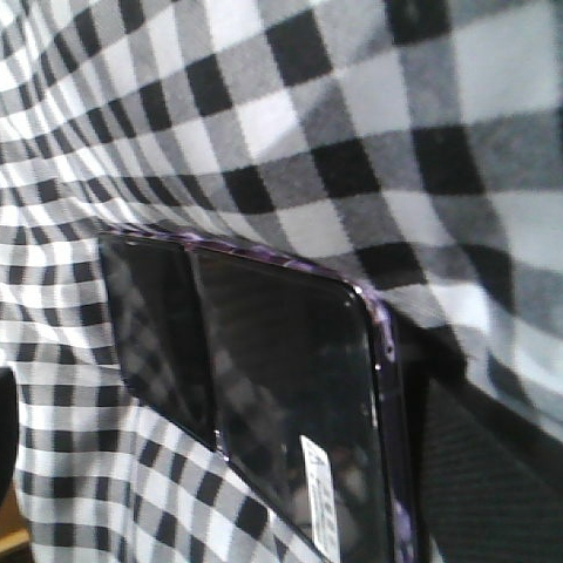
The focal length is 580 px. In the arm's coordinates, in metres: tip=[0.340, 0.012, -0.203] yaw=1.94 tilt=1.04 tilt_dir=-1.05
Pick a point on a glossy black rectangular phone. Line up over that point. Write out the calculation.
Glossy black rectangular phone: at (296, 387)
Going straight down, the gripper lands at: (213, 406)
Offset right in the image ≈ 0.003 m
Offset up in the image ≈ -0.001 m
Image right, in the arm's axes = (cos(yaw), sin(yaw)) = (cos(1.94), sin(1.94)) = (-0.361, 0.933)
Image up, in the arm's axes = (-sin(yaw), cos(yaw)) = (-0.933, -0.361)
Move = offset right * image right + offset up * image up = 0.003 * (-0.361, 0.933) + (-0.001) * (-0.933, -0.361) = (0.000, 0.003) m
New position = tip + move = (0.340, 0.012) + (0.000, 0.003) = (0.340, 0.015) m
Length of the move = sqrt(0.000^2 + 0.003^2) = 0.003 m
Lined up before moving (within 0.02 m)? 0.003 < 0.02, so yes
